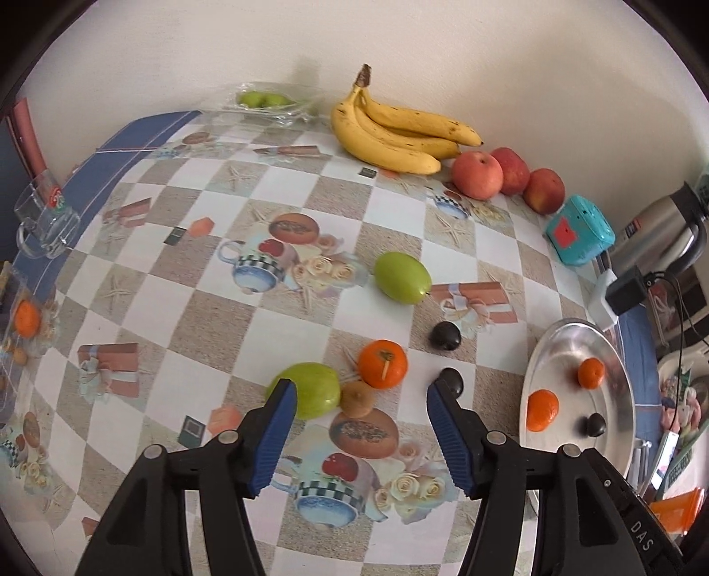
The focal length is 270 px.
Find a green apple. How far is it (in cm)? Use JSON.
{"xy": [310, 395], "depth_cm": 16.6}
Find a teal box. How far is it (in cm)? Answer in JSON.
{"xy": [578, 231], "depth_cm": 27.1}
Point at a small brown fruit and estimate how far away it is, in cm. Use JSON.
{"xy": [357, 399], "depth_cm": 17.9}
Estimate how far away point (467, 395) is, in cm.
21.4
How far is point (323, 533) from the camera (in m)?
0.149
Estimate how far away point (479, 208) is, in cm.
32.4
